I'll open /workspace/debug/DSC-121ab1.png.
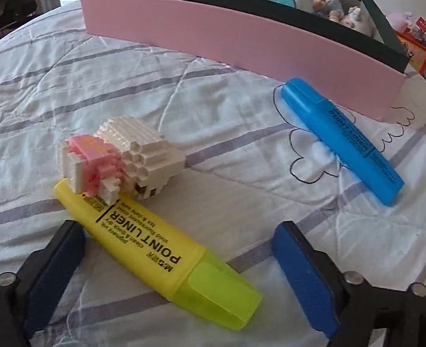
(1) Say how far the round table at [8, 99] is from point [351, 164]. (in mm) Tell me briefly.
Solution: 239 millimeters or so.
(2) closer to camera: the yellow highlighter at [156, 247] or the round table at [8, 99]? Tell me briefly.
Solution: Looks like the yellow highlighter.
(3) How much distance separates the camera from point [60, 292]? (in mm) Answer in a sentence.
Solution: It's 78 millimeters away.
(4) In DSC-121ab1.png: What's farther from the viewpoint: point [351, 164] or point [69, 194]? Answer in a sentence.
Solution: That would be point [351, 164].
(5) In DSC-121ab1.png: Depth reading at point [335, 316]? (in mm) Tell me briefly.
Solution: Roughly 64 millimeters.
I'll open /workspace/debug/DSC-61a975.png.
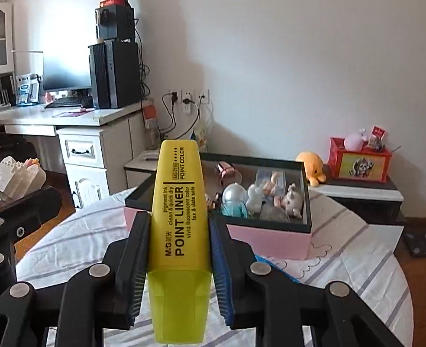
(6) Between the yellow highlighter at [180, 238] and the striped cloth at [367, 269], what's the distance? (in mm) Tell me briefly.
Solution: Close to 333 millimeters.
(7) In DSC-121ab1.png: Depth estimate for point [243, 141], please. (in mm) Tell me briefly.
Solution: Close to 151 millimeters.
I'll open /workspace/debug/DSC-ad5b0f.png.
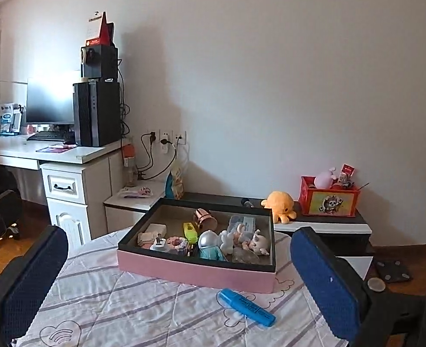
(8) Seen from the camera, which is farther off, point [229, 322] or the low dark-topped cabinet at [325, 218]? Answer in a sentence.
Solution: I think the low dark-topped cabinet at [325, 218].
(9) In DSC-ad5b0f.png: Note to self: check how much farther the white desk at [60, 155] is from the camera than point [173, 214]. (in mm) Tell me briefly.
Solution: By about 540 millimeters.
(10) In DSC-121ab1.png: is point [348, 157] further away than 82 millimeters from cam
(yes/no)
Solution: yes
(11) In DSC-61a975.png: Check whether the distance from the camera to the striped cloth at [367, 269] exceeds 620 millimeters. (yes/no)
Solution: no
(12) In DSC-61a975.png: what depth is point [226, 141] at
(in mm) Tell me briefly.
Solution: Roughly 1606 millimeters from the viewpoint.
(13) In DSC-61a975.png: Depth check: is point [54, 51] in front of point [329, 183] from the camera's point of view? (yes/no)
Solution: no
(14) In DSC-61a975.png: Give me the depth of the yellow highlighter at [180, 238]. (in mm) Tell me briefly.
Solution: Somewhere near 108 millimeters.
